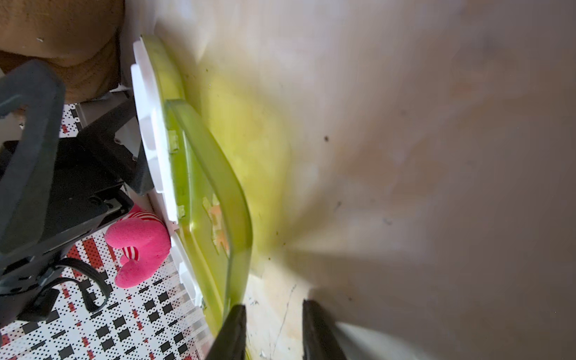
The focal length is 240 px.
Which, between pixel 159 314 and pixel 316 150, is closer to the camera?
pixel 316 150

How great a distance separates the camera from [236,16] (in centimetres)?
7.4

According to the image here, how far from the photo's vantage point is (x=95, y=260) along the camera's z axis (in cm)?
52.4

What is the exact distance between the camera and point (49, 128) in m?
0.096

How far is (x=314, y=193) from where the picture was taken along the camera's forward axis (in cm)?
7.5

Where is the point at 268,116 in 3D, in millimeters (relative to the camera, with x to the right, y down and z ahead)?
(-7, -19, 77)

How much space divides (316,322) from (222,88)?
88mm

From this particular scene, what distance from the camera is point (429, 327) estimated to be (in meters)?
0.058

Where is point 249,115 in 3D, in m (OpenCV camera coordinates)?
(-0.014, -0.021, 0.084)

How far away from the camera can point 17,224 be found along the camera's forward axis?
0.096m

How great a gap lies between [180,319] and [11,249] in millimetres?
619

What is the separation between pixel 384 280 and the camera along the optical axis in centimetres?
6.5

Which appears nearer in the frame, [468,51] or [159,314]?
[468,51]

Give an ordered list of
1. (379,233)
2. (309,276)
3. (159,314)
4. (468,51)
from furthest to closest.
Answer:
(159,314), (309,276), (379,233), (468,51)

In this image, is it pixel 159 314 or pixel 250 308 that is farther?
pixel 159 314

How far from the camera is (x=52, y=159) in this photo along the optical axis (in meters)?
0.101

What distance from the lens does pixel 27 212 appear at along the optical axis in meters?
0.098

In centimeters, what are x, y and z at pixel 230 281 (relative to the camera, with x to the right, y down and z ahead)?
(-2.1, 3.5, 8.4)

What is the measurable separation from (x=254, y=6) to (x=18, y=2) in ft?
0.522

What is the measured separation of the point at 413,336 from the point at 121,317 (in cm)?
70.3

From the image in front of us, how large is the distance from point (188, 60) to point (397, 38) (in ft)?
0.303

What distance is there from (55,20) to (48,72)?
8.1cm

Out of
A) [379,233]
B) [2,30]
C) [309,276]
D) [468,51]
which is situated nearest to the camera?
[468,51]
